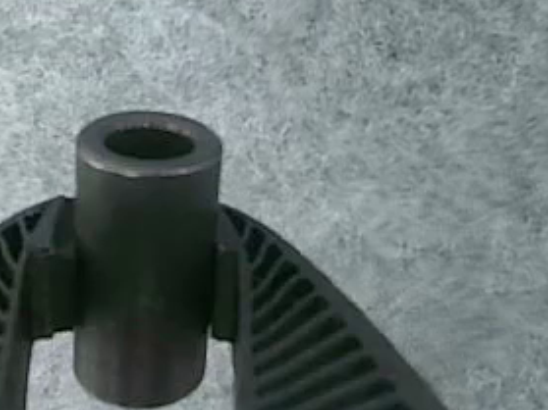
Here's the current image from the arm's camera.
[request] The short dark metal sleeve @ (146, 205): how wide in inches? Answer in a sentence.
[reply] The short dark metal sleeve @ (146, 205) measures 0.7 in across.
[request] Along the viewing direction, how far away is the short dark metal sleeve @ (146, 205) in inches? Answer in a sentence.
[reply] The estimated depth of the short dark metal sleeve @ (146, 205) from the camera is 4.5 in.
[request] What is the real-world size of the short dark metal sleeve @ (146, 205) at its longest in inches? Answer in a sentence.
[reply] Judging from the image, the short dark metal sleeve @ (146, 205) is about 1.6 in long.
